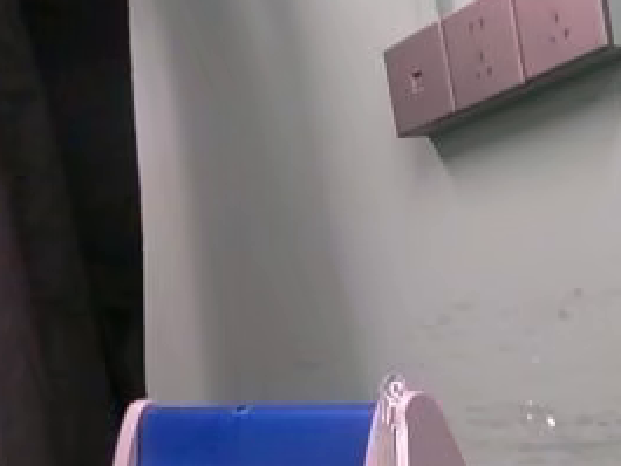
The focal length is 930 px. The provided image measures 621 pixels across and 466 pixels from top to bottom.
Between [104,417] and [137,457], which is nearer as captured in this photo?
[137,457]

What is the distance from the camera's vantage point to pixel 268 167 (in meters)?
1.203

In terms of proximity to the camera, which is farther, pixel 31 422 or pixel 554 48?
pixel 31 422

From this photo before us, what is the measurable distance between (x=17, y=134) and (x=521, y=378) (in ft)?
1.945

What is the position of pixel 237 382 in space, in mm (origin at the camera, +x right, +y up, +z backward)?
(-104, -215, -1313)

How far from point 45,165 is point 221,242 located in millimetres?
333

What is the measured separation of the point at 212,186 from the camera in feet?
4.355

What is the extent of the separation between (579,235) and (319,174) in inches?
15.47

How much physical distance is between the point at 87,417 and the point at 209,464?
51.3cm

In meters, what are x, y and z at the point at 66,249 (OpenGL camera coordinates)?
(-0.270, -0.020, -1.039)

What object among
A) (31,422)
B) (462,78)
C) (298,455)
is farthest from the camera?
(31,422)

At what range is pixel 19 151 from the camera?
1.027m

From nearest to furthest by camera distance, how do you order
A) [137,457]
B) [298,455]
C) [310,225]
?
[298,455], [137,457], [310,225]

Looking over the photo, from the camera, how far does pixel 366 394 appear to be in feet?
3.471

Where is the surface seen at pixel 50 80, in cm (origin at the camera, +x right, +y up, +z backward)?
(-34.9, 20.0, -129.5)

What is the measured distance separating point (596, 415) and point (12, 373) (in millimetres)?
594

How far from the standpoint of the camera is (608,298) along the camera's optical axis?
2.516 feet

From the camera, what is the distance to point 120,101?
1338 millimetres

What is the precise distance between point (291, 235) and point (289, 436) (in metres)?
0.709

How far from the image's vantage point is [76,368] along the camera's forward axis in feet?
3.310

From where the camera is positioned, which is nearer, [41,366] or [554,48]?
[554,48]

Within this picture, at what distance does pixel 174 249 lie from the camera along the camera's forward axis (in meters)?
1.445

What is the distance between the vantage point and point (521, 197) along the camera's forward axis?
0.845 m
